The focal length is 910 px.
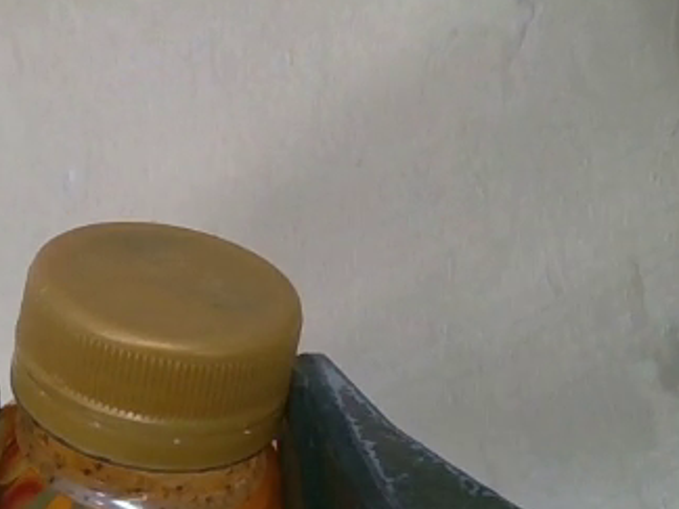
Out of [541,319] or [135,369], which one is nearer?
[135,369]

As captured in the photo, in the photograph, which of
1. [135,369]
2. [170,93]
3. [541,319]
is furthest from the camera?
[541,319]

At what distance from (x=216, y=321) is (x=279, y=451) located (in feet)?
0.08

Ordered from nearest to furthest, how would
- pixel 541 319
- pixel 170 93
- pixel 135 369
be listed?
pixel 135 369 → pixel 170 93 → pixel 541 319

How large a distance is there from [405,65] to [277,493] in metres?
0.17

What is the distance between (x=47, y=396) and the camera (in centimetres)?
11.8

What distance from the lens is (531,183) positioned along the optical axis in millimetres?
288

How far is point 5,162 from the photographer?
25.1 cm

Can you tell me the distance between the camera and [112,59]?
25.8cm

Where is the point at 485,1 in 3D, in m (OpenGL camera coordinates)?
(0.043, 0.078, -0.285)

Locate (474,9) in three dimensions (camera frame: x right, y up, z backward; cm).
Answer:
(4.0, 7.5, -28.4)

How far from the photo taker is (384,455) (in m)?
0.10

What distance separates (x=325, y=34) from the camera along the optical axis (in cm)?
27.3

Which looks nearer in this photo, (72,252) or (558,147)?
(72,252)

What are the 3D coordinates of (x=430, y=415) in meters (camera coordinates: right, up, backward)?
(0.026, -0.048, -0.280)

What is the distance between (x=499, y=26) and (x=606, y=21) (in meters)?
0.04

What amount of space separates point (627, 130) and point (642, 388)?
7.9 centimetres

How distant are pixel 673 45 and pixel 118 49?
0.568ft

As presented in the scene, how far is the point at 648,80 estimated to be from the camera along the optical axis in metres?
0.30

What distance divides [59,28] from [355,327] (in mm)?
125

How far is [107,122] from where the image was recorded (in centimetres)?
25.8

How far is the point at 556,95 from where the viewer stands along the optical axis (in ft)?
0.95
